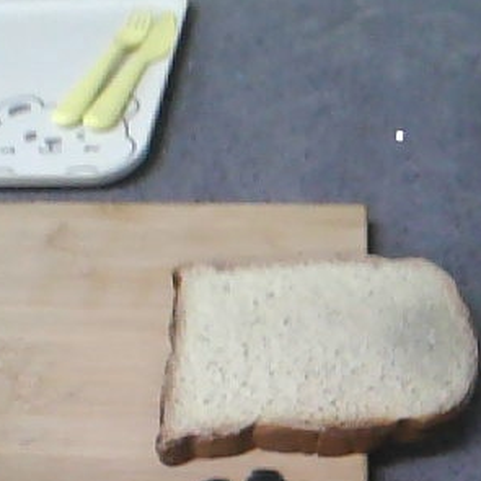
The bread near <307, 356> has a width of 13 cm.
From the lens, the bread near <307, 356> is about 35 cm away.
